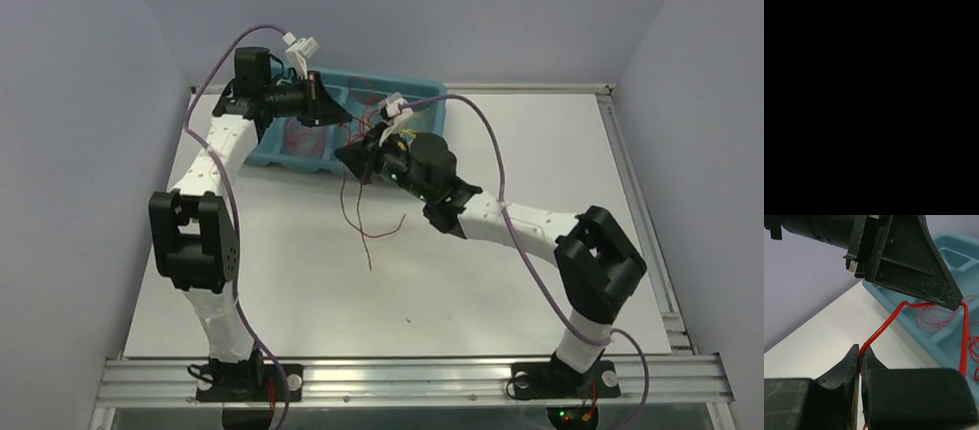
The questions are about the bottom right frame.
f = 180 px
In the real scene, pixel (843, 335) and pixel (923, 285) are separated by thirty-seven centimetres, point to point.
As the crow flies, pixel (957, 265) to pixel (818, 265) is forty-two centimetres.
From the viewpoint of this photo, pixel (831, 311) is fifty-eight centimetres away.
